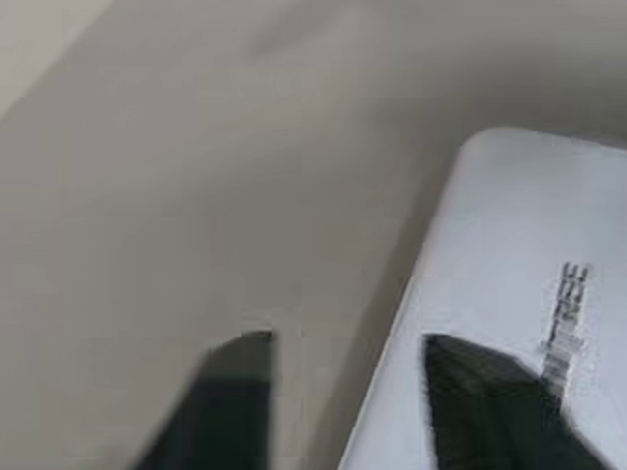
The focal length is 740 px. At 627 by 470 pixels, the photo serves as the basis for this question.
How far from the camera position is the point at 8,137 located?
30.5cm

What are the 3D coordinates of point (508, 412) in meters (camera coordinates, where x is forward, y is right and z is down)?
(0.073, 0.020, 0.018)

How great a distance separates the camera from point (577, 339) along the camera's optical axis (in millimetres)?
187

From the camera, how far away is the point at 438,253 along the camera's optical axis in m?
0.210

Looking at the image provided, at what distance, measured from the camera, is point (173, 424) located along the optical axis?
7.3 cm

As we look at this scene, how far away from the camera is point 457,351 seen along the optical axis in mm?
93

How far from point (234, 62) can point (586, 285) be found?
192 millimetres

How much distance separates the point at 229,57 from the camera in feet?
1.101

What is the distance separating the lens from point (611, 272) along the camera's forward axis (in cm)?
20.5

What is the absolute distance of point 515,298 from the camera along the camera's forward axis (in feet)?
0.644

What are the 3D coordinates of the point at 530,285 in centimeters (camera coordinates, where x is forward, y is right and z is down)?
(20.0, 5.9, 1.4)

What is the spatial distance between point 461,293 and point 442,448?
115mm

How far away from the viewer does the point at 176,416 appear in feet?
0.243

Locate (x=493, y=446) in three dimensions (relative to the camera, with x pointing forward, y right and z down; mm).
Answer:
(70, 17, 20)

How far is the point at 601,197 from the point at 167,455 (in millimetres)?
192
